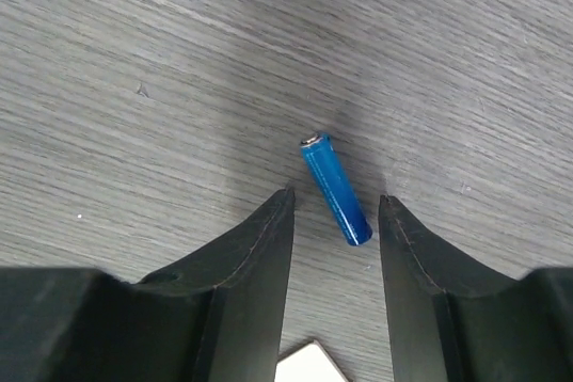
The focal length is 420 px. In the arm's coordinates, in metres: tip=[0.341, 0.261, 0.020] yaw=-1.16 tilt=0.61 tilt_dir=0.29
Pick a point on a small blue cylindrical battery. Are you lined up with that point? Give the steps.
Small blue cylindrical battery: pixel (318, 154)
Spot straight below the gripper: (335, 201)
Offset right in the image ~ -0.006 m
Offset up in the image ~ 0.019 m
Image right, in the arm's axes = (cos(yaw), sin(yaw)) = (cos(-1.16), sin(-1.16)) = (0.399, -0.917)
Image up, in the arm's axes = (-sin(yaw), cos(yaw)) = (0.917, 0.399)
Move = offset right * image right + offset up * image up = -0.006 * (0.399, -0.917) + 0.019 * (0.917, 0.399) = (0.015, 0.013) m
New position = tip + move = (0.341, 0.261) + (0.015, 0.013) = (0.356, 0.274) m
Distance to move = sqrt(0.015**2 + 0.013**2) = 0.01985 m
Lined up (within 0.02 m)? 0.01985 < 0.02, so yes
